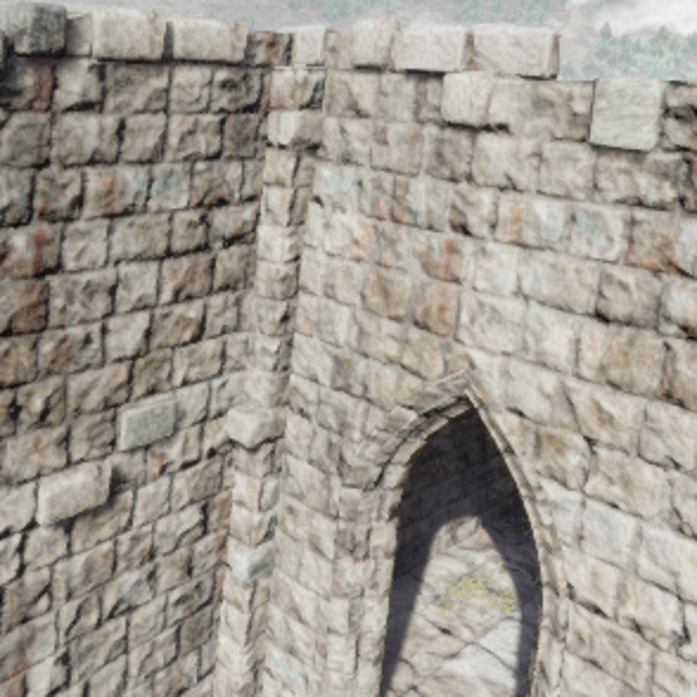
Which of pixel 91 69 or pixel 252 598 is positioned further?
pixel 252 598

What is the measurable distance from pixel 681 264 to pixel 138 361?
432cm

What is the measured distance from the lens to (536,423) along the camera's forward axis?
19.4 feet

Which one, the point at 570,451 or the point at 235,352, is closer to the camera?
the point at 570,451

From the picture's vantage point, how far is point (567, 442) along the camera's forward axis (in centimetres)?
577

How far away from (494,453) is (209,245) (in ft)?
22.9

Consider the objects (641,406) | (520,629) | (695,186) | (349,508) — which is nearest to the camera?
(695,186)

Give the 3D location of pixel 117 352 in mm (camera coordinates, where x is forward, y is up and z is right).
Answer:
(6397, 8, -1944)

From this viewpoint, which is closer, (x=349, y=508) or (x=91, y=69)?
(x=91, y=69)

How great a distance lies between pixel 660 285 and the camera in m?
5.09

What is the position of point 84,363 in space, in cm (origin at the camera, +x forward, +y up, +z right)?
(620, -9, -215)

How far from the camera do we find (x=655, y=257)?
5073 millimetres

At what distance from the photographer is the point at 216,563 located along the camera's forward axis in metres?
8.17

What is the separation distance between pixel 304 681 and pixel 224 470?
7.44ft

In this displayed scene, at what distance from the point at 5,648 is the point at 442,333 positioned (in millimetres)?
4334

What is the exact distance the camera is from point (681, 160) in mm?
4816

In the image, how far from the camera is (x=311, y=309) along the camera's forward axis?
23.7 ft

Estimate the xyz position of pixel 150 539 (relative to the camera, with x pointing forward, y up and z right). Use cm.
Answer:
(738, -169, -184)

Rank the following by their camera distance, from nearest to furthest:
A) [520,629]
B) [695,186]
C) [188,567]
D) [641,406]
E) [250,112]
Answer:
[695,186]
[641,406]
[250,112]
[188,567]
[520,629]

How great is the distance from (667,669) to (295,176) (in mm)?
4648

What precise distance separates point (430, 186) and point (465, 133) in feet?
1.74

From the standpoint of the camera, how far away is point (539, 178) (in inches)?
215

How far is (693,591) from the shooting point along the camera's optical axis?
545 centimetres
